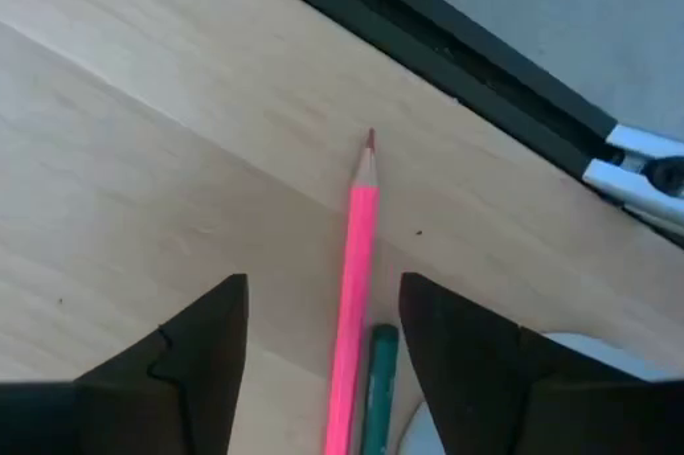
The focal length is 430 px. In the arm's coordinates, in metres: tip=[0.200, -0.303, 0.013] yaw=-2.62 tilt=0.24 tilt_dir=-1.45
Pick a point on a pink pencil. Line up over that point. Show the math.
Pink pencil: pixel (359, 296)
Where the gripper would land: (316, 276)
Error right in the picture: about 0.013 m
Error up in the picture: about -0.006 m
Picture right, in the arm's axes = (cos(yaw), sin(yaw)) = (cos(-2.62), sin(-2.62)) = (-0.867, -0.498)
Picture up, in the arm's axes = (-sin(yaw), cos(yaw)) = (0.498, -0.867)
Move = error right * picture right + error up * picture up = 0.013 * (-0.867, -0.498) + (-0.006) * (0.498, -0.867) = (-0.014, -0.001) m
Target = tip + move = (0.200, -0.303) + (-0.014, -0.001) = (0.186, -0.304) m
Distance to move = sqrt((-0.014)^2 + (-0.001)^2) = 0.014 m
Lined up before the move (within 0.02 m)? 0.014 < 0.02, so yes
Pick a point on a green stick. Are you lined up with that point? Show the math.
Green stick: pixel (377, 382)
Where the gripper would land: (316, 276)
Error right in the picture: about 0.020 m
Error up in the picture: about -0.034 m
Picture right, in the arm's axes = (cos(yaw), sin(yaw)) = (cos(-2.62), sin(-2.62)) = (-0.867, -0.498)
Picture up, in the arm's axes = (-sin(yaw), cos(yaw)) = (0.498, -0.867)
Move = error right * picture right + error up * picture up = 0.020 * (-0.867, -0.498) + (-0.034) * (0.498, -0.867) = (-0.034, 0.020) m
Target = tip + move = (0.200, -0.303) + (-0.034, 0.020) = (0.166, -0.283) m
Distance to move = sqrt((-0.034)^2 + 0.020^2) = 0.039 m
Lined up (within 0.02 m)? 0.039 >= 0.02, so no
